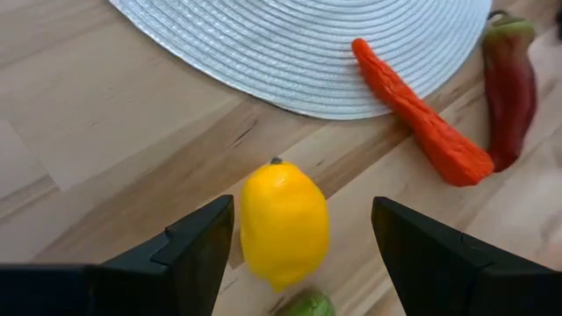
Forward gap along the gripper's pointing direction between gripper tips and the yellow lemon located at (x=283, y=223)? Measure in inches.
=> approximately 0.8 in
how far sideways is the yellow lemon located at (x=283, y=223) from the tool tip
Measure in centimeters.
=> left by 1.0 cm
